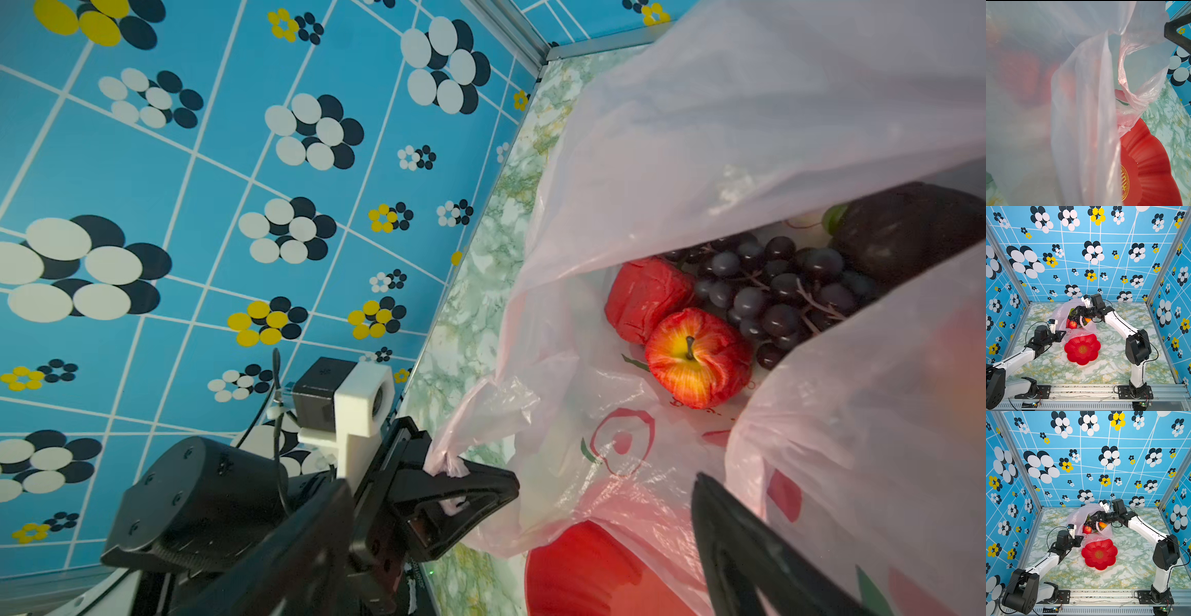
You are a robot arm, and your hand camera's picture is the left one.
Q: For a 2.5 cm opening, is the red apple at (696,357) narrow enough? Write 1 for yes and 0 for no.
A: 0
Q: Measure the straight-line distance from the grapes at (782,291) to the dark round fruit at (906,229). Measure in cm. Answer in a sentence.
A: From the grapes at (782,291) to the dark round fruit at (906,229) it is 6.2 cm.
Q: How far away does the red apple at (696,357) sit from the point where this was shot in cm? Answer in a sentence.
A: The distance from the camera to the red apple at (696,357) is 23.7 cm.
